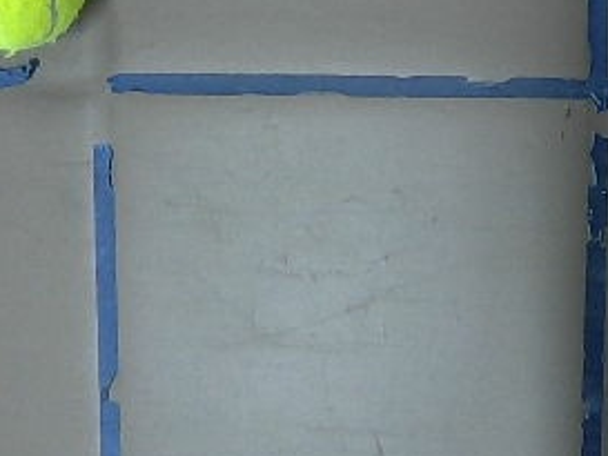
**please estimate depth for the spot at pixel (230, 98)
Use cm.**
around 50.5cm

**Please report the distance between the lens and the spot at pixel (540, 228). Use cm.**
around 48.9cm

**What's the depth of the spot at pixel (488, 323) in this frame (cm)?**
around 50.3cm

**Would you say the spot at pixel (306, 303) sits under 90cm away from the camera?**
yes

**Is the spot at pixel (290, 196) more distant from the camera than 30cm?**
yes

